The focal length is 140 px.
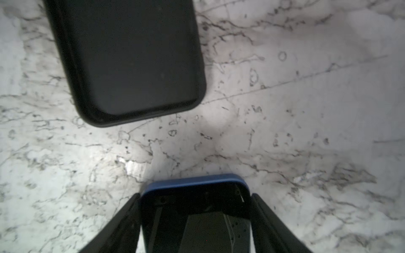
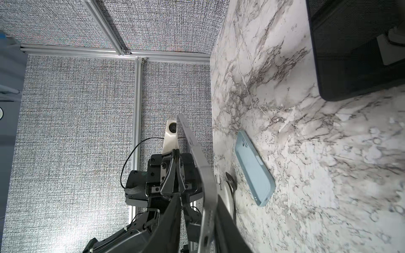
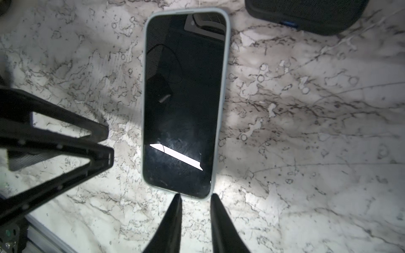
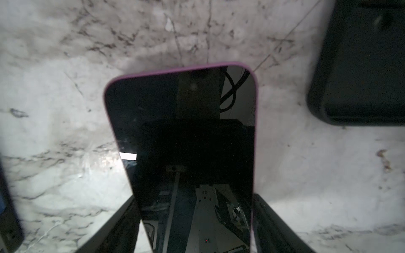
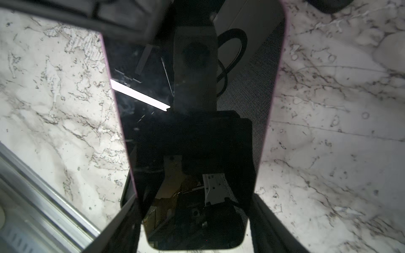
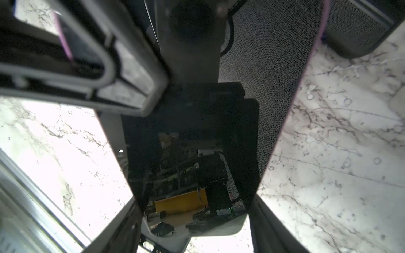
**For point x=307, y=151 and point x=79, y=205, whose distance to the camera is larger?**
point x=79, y=205

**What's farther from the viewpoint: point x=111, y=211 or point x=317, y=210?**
point x=111, y=211

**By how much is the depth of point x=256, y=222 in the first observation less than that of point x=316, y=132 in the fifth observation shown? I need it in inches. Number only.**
2.4

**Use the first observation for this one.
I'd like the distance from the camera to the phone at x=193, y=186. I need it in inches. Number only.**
3.5

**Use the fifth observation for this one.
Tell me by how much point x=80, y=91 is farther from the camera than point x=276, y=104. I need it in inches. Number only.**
1.3

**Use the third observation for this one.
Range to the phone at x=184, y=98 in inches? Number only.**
4.9

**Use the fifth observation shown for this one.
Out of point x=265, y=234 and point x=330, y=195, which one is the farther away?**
point x=330, y=195

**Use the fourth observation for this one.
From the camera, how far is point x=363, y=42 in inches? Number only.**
2.5

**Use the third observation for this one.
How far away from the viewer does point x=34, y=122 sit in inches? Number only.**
7.6

